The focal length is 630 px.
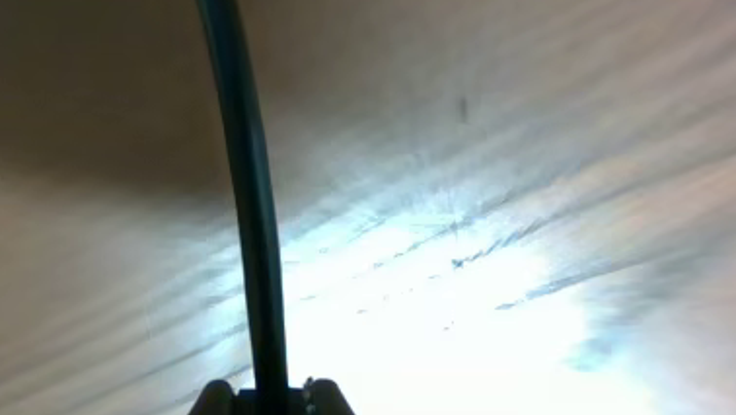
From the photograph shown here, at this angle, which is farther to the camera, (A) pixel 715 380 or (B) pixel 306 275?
(A) pixel 715 380

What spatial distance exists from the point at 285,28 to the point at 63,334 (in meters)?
0.086

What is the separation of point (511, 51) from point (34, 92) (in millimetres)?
100

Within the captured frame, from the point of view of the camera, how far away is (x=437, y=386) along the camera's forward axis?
0.157m

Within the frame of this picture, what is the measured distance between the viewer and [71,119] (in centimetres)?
12.6

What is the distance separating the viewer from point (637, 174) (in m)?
0.149

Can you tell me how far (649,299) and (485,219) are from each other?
4.5 cm

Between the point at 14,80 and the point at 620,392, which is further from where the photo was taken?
the point at 620,392

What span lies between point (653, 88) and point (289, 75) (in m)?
0.078

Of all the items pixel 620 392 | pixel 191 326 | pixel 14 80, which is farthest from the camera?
pixel 620 392

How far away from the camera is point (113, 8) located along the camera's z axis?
12.1cm

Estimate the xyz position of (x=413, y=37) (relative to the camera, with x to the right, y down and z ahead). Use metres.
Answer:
(0.009, -0.035, 0.132)

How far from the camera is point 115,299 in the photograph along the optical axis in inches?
5.46

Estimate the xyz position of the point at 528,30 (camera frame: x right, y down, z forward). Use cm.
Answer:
(3.2, -3.7, 13.6)

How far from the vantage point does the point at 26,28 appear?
0.390 feet

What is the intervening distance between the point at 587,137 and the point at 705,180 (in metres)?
0.030

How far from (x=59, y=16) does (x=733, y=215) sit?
6.04 inches

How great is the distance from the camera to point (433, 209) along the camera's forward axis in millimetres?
144

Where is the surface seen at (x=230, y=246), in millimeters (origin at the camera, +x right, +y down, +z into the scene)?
(-31, 9, 139)

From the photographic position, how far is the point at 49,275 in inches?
5.30

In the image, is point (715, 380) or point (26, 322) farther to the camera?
point (715, 380)

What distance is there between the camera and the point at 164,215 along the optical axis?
135 millimetres

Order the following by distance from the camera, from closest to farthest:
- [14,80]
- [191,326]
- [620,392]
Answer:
[14,80]
[191,326]
[620,392]
